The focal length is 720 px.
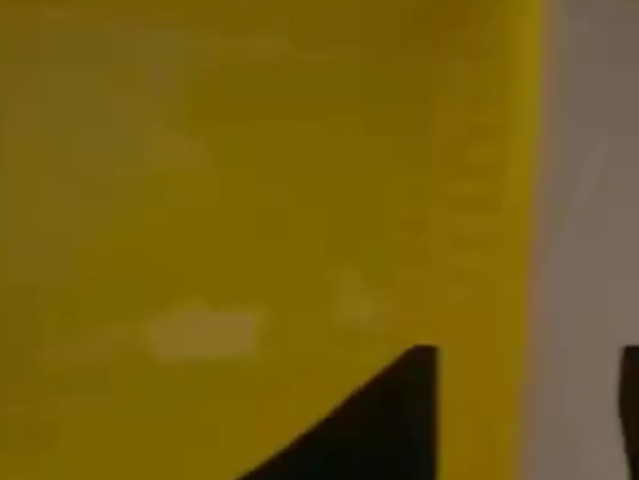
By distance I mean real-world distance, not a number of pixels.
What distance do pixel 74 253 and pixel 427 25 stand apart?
105 millimetres

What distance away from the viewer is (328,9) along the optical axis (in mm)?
169

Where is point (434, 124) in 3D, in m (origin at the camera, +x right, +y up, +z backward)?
(0.031, 0.031, -0.189)

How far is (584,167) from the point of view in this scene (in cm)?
20.3

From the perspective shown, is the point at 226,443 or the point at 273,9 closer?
the point at 273,9

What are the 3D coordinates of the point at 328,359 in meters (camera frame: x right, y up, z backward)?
(0.003, -0.034, -0.206)

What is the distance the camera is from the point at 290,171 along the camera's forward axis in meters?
0.195

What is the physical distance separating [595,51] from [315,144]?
0.085 meters

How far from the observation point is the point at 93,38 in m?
0.185

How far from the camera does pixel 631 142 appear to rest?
7.99 inches

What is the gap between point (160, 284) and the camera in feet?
0.653

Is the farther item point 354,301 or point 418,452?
point 354,301

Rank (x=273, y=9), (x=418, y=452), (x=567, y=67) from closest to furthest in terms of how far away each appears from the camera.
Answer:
(x=418, y=452), (x=273, y=9), (x=567, y=67)

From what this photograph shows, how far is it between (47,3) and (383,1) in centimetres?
7.7

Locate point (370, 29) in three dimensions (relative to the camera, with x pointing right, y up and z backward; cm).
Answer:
(1.3, 5.2, -17.9)

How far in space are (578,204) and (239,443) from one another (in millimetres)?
119

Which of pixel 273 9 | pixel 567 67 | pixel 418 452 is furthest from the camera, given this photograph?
pixel 567 67

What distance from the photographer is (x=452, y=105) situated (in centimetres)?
17.5

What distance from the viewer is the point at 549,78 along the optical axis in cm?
19.8

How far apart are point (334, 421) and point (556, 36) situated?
0.508 ft

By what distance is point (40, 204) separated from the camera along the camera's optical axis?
7.60 inches

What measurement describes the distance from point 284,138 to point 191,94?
25 millimetres
